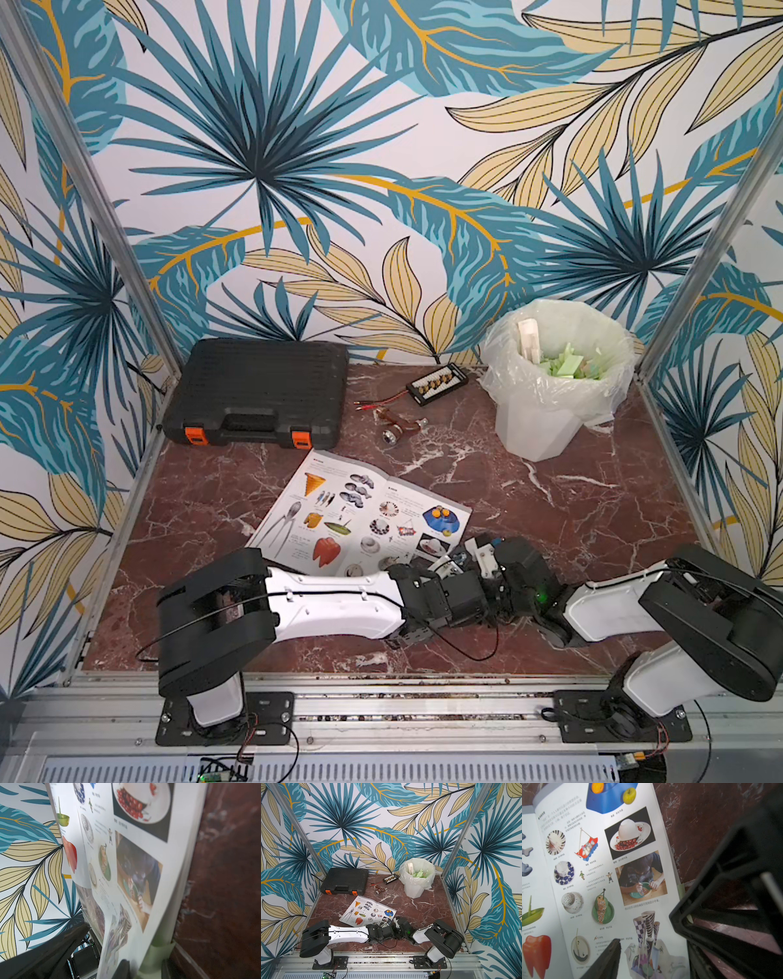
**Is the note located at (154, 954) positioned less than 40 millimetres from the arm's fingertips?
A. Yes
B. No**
A

